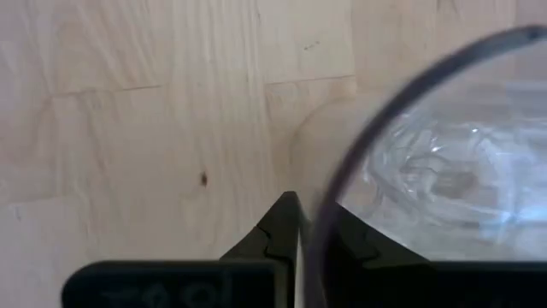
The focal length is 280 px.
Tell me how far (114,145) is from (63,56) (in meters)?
0.04

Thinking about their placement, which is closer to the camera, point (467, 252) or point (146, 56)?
point (146, 56)

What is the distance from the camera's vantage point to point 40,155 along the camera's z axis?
0.12 m

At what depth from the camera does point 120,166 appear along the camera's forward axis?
0.399ft

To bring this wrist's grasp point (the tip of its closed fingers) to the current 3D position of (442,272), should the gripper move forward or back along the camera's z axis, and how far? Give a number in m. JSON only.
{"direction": "back", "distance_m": 0.075}

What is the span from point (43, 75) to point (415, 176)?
180 mm

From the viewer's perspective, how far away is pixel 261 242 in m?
0.07

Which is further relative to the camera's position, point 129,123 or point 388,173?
point 388,173

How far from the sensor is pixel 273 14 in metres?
0.12

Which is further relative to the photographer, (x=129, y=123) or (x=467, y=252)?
(x=467, y=252)

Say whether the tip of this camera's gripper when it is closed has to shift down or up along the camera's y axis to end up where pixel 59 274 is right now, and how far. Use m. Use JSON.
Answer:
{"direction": "down", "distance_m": 0.035}

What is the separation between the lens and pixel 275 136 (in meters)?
0.13

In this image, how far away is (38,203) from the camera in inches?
4.66

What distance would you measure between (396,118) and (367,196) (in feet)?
0.14

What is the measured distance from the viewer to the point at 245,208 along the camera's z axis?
5.21 inches

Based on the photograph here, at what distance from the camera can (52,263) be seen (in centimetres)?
12.2

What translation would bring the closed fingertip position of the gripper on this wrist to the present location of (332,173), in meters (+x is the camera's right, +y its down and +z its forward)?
(0.020, -0.009, 0.036)

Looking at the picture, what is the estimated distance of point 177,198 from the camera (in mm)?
127

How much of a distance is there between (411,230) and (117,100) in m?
0.16

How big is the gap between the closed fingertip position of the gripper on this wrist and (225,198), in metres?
0.04

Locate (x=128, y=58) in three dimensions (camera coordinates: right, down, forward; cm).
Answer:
(-6.2, -4.1, 11.7)

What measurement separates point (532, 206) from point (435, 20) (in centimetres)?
11.3

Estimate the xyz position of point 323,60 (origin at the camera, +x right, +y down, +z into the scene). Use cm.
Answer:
(2.3, -4.4, 13.0)

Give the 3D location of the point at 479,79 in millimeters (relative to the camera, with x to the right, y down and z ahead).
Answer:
(110, -41, 148)

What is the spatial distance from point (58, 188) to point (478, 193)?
207 millimetres
